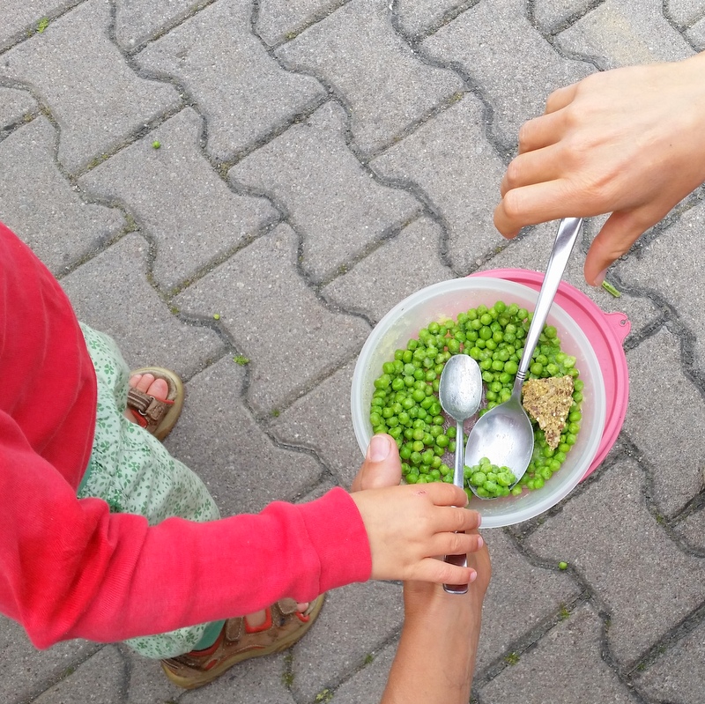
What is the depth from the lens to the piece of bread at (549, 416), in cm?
69.2
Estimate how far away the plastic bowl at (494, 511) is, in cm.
71.7
